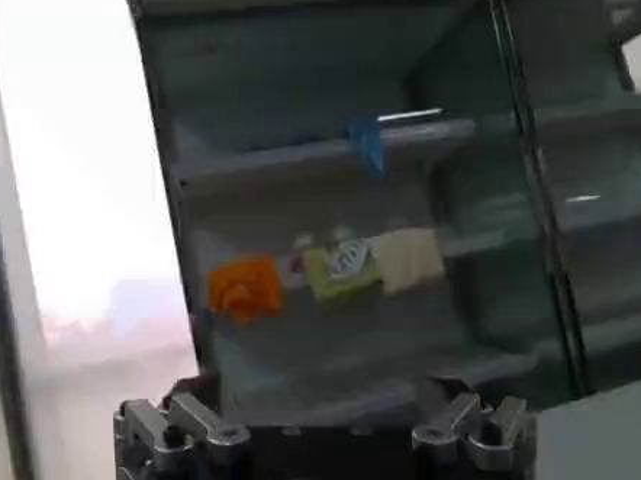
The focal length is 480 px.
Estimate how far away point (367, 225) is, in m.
1.705
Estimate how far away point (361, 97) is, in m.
1.738
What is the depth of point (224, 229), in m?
1.615
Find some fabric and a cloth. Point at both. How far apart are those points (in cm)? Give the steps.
Fabric: at (331, 286), depth ≈ 124.7 cm
Cloth: at (405, 248), depth ≈ 130.7 cm
Difference in the image plane ≈ 23.0 cm
Depth difference = 130.7 − 124.7 = 6.0 cm
Distance = √(difference in the image plane² + depth difference²) = √(23.0² + 6.0²) = 23.8 cm
